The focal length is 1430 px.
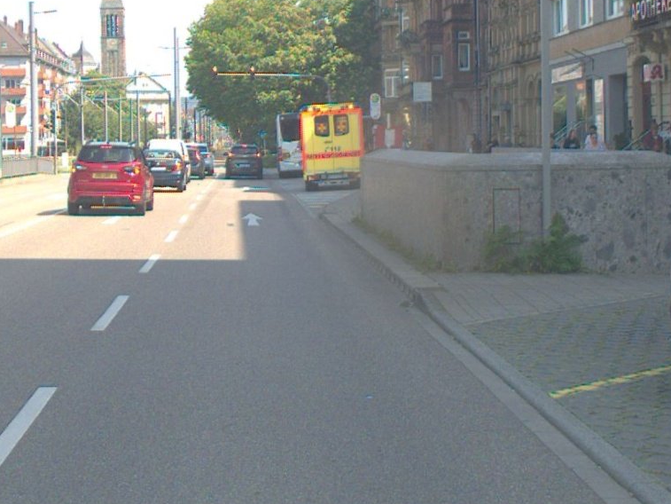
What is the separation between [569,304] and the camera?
45.8 feet

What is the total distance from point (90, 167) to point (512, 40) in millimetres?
40400

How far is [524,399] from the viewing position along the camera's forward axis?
8872 millimetres

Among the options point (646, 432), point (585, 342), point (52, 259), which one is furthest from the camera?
point (52, 259)

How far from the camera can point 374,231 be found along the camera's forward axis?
81.2 feet

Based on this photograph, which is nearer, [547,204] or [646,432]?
[646,432]

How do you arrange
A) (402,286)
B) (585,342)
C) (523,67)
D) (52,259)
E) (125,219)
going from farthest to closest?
(523,67), (125,219), (52,259), (402,286), (585,342)

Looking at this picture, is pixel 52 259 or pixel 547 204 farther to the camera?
pixel 52 259

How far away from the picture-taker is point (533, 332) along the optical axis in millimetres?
12039

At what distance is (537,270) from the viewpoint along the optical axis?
1704cm

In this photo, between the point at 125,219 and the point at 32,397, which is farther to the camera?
the point at 125,219

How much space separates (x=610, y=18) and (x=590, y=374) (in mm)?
44976

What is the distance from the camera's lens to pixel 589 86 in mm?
56056

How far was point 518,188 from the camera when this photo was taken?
56.2ft

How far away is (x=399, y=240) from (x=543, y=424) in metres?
13.4

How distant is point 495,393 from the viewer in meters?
9.20

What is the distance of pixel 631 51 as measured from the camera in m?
48.8

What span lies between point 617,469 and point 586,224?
10.4 meters

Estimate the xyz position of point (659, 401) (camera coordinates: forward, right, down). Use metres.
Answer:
(8.80, 1.93, 0.85)

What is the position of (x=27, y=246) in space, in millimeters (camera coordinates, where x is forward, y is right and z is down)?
(22448, -4862, -84)

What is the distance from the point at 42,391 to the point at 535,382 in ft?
10.4

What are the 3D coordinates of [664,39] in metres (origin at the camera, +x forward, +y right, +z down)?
(43.36, 9.87, -6.09)

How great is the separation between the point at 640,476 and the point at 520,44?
203 ft
